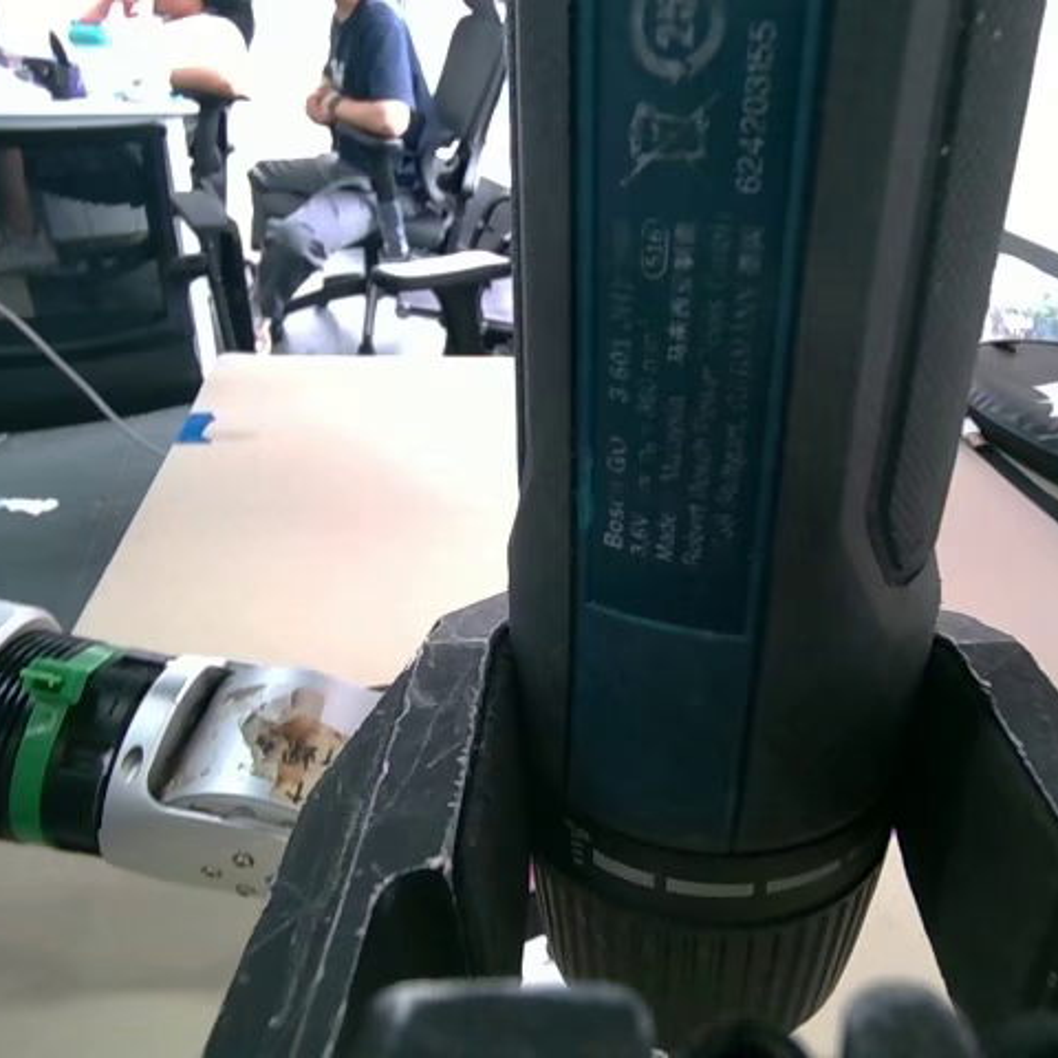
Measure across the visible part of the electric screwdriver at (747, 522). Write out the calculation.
True size ≈ 3.2 cm
Endpoints: (516, 522), (937, 523)
Size in pixels = √((937 - 516)² + (523 - 522)²) = 421 px
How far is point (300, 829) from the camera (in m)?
0.06
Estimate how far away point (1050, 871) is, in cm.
6.0
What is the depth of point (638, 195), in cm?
5.7
